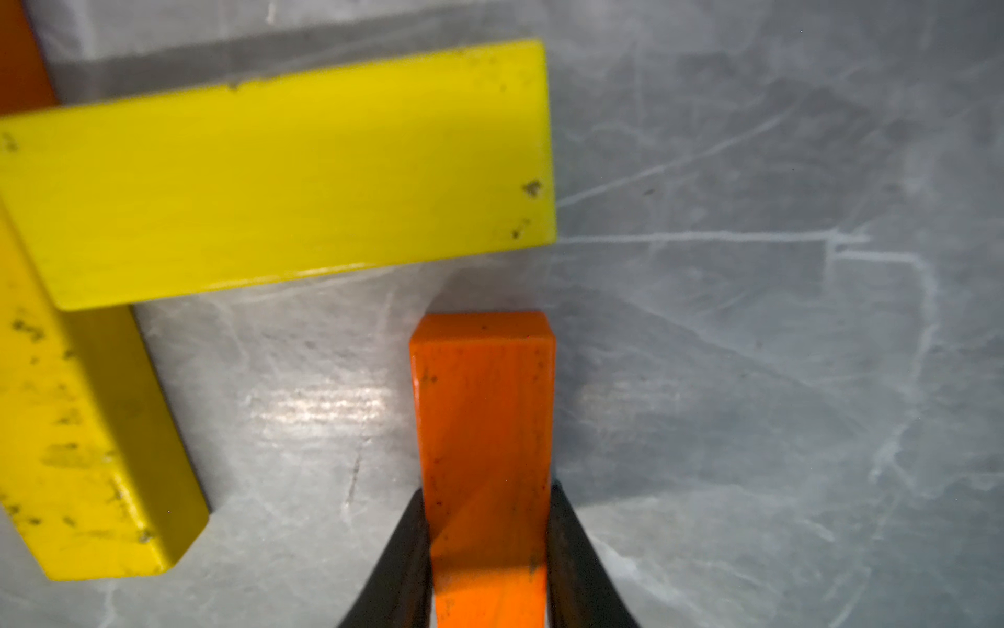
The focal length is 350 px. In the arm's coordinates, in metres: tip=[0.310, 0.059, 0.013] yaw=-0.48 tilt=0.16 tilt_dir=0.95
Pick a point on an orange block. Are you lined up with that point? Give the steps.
Orange block: pixel (483, 391)
Spot straight below the gripper: (493, 508)
Offset right in the image ≈ -0.003 m
Offset up in the image ≈ 0.040 m
Image right, in the arm's axes = (cos(yaw), sin(yaw)) = (cos(-0.48), sin(-0.48)) = (0.887, -0.462)
Image up, in the arm's axes = (-sin(yaw), cos(yaw)) = (0.462, 0.887)
Move = offset right × image right + offset up × image up = -0.003 × (0.887, -0.462) + 0.040 × (0.462, 0.887) = (0.016, 0.037) m
Target = tip + move = (0.310, 0.059) + (0.016, 0.037) = (0.326, 0.096) m
Distance to move = √(0.016² + 0.037²) = 0.040 m
Lined up (within 0.02 m)? 0.040 ≥ 0.02, so no
